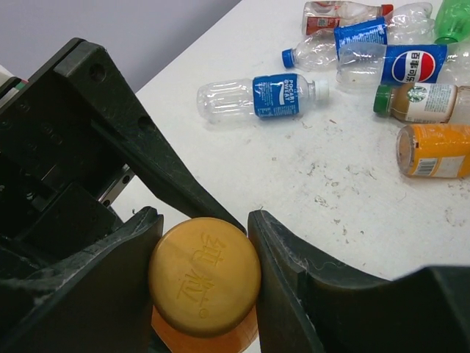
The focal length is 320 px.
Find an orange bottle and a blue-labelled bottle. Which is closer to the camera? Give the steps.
Orange bottle: pixel (443, 150), depth ≈ 36.8 cm
Blue-labelled bottle: pixel (277, 95), depth ≈ 49.5 cm
Depths: 36.8 < 49.5
Closer: orange bottle
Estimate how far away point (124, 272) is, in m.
0.087
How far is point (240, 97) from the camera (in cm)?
53.1
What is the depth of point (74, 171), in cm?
16.3
